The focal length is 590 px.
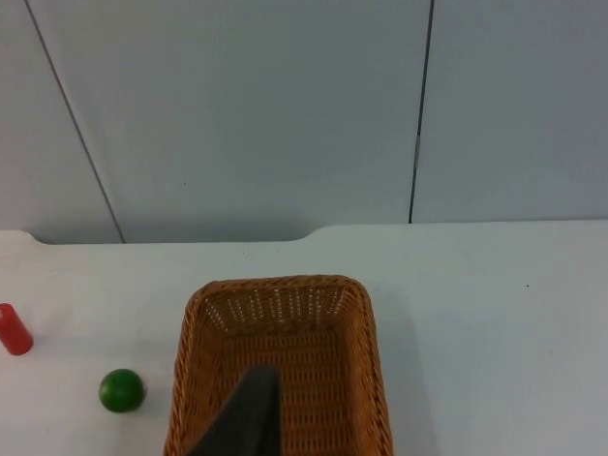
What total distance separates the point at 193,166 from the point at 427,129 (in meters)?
0.286

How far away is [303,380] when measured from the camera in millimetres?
620

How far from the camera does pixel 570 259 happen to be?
723 mm

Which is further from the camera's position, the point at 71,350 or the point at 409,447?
the point at 71,350

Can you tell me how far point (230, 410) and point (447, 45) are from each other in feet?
1.880

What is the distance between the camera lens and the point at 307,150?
2.321 feet

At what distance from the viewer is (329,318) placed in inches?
26.00

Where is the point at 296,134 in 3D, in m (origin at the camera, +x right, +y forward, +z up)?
(-0.008, 0.691, 0.110)

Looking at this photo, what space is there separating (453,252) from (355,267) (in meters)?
0.125

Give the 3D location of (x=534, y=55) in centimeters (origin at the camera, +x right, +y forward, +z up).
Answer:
(23.2, 60.5, 17.3)

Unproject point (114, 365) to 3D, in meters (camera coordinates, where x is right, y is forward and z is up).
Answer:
(-0.211, 0.658, -0.154)

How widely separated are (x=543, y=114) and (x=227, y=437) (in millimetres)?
649

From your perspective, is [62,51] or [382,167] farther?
[382,167]

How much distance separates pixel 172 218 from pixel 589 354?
53.3 centimetres

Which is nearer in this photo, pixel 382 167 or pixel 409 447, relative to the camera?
pixel 409 447

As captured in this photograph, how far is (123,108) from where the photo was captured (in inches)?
26.89

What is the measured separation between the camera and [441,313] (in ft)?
2.224

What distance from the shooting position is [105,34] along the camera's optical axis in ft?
2.029

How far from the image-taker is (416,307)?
2.250 ft

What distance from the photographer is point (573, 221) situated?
770mm

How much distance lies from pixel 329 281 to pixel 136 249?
29.5 cm
